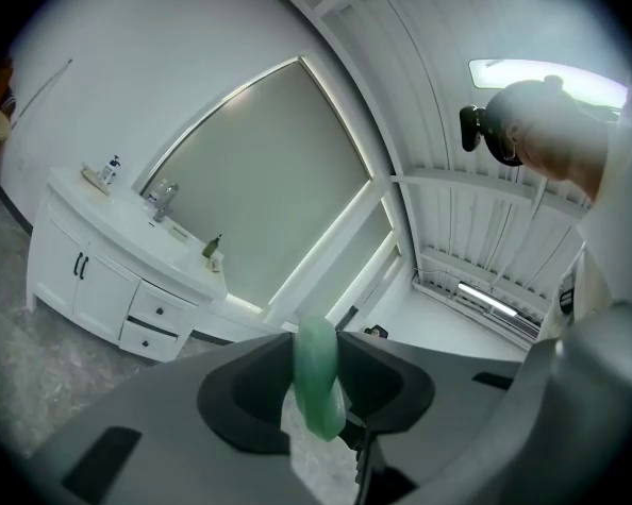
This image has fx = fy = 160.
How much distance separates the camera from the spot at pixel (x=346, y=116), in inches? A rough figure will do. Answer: 52 in or so.
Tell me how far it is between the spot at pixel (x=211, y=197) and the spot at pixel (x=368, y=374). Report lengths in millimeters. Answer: They're about 1368 mm apart.
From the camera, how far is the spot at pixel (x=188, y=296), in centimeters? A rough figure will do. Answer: I'd say 63 cm.
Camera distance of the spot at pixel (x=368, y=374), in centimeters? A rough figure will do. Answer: Roughly 7 cm.
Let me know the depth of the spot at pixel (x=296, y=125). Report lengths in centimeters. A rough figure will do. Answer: Looks like 119 cm.
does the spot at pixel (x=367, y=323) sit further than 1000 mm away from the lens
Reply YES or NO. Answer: YES
